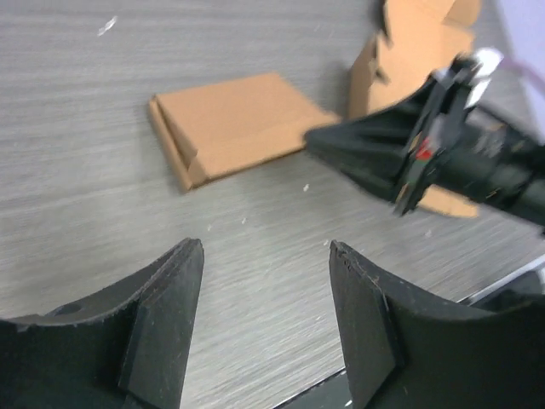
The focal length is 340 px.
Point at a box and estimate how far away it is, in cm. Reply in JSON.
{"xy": [220, 129], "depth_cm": 25.5}
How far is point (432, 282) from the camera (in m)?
0.414
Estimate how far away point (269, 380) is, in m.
0.305
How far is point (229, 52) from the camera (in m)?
0.342
